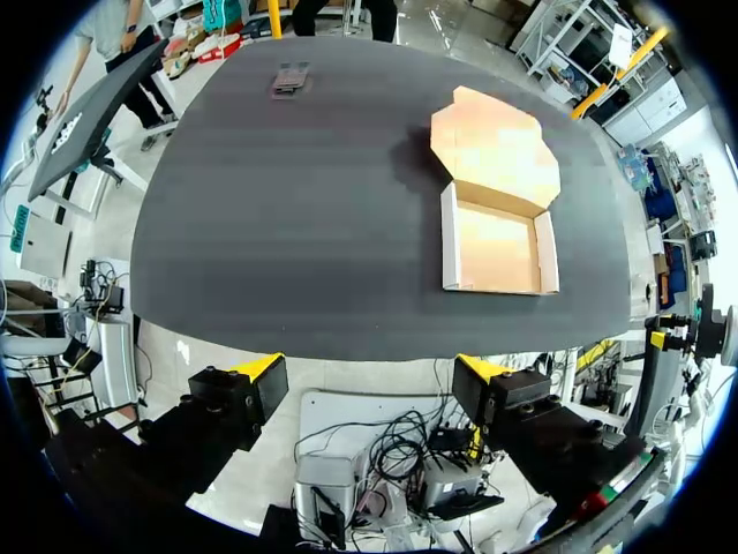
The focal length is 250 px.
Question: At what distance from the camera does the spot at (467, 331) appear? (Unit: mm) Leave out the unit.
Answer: 312

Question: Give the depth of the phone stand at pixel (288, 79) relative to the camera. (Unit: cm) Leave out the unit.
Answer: 32.8

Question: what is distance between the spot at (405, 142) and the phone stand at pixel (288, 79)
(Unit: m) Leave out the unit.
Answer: 0.255

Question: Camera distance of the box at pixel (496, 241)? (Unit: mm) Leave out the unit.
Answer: 337

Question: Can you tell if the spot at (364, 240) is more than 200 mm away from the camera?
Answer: Yes

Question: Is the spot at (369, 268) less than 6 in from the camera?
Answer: No

